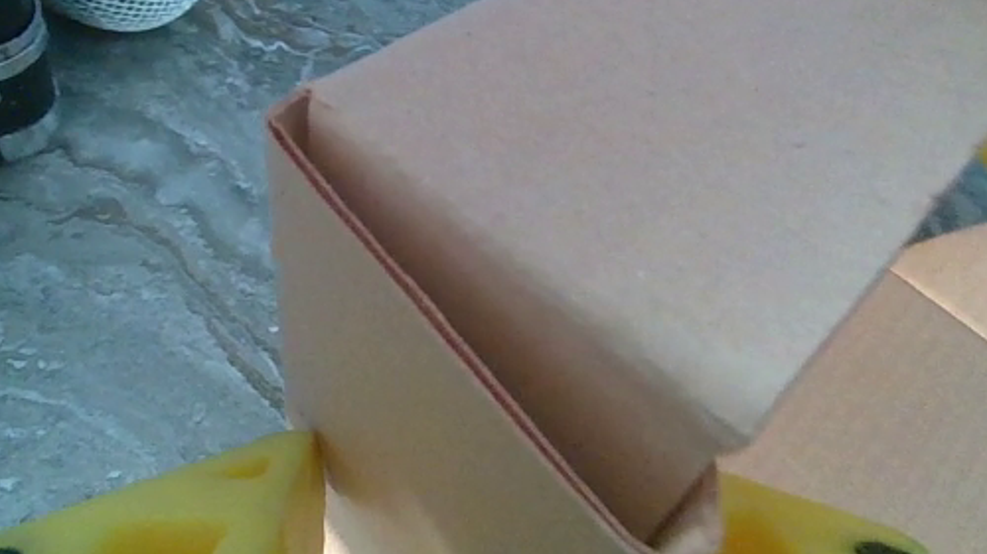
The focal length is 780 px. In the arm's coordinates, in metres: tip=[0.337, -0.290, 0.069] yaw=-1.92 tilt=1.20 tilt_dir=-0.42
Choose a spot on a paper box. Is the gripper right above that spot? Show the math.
Paper box: pixel (583, 217)
Spot straight below the gripper: (431, 471)
Gap right in the image ~ 0.004 m
Gap up in the image ~ -0.001 m
Image right, in the arm's axes = (cos(yaw), sin(yaw)) = (cos(-1.92), sin(-1.92)) = (-0.342, -0.940)
Image up, in the arm's axes = (-sin(yaw), cos(yaw)) = (0.940, -0.342)
Move = gap right * image right + gap up * image up = 0.004 * (-0.342, -0.940) + (-0.001) * (0.940, -0.342) = (-0.002, -0.003) m
Goal = tip + move = (0.337, -0.290) + (-0.002, -0.003) = (0.335, -0.293) m
Length of the move = sqrt((-0.002)**2 + (-0.003)**2) = 0.004 m
Lined up (within 0.02 m)? 0.004 < 0.02, so yes
